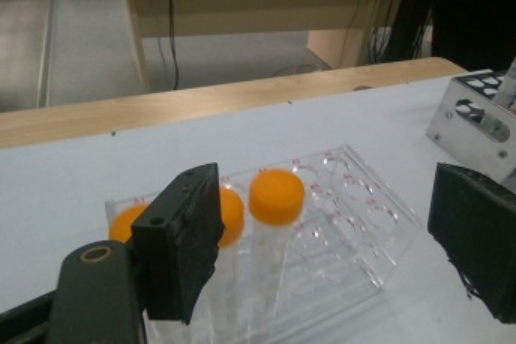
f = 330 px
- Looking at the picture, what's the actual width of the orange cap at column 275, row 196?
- 0.8 in
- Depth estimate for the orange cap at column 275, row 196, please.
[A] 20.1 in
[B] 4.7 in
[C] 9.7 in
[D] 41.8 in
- [B]
